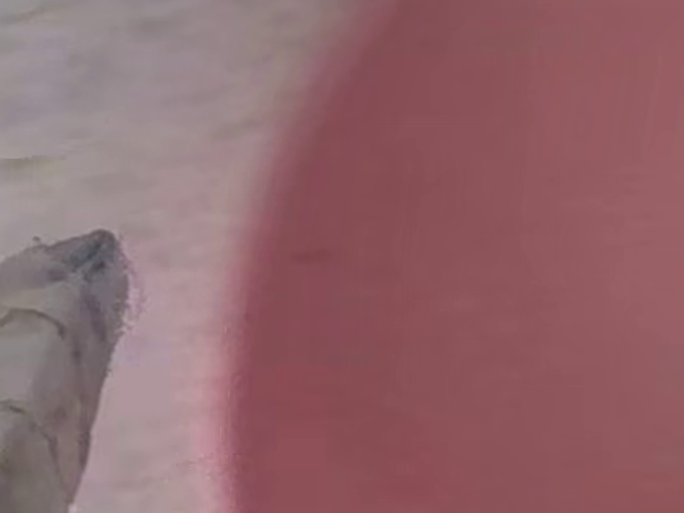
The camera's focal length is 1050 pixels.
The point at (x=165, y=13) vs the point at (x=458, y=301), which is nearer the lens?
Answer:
point at (x=165, y=13)
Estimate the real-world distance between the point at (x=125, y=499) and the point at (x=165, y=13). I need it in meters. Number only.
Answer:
0.073
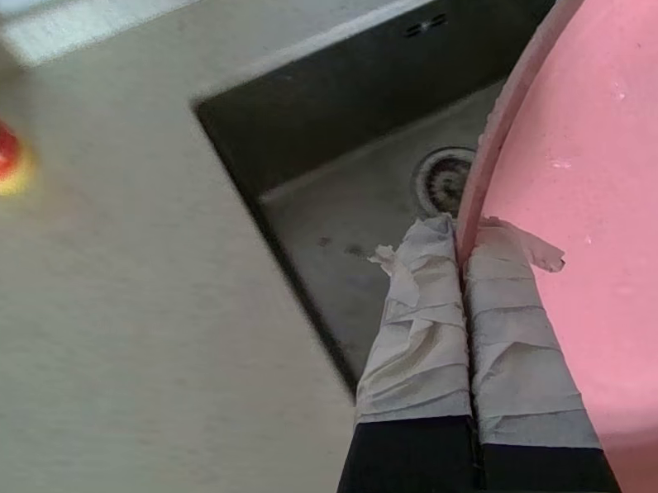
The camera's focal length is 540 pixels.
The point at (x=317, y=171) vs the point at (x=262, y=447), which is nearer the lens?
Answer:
point at (x=262, y=447)
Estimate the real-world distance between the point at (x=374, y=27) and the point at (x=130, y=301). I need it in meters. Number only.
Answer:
0.333
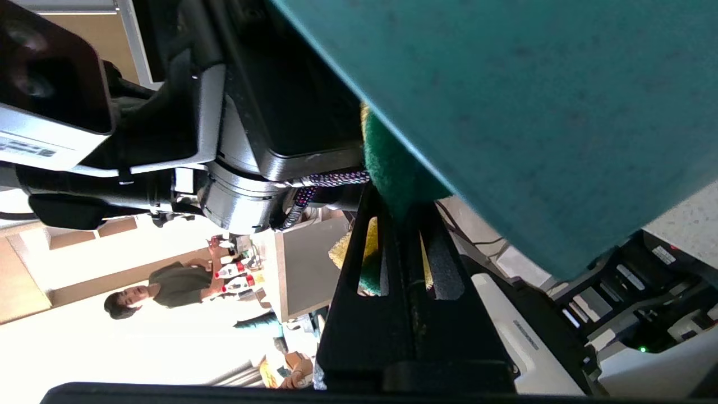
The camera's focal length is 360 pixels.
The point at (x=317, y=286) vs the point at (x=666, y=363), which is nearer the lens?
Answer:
point at (x=666, y=363)
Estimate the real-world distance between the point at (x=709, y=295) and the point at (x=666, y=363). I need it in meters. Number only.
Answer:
0.190
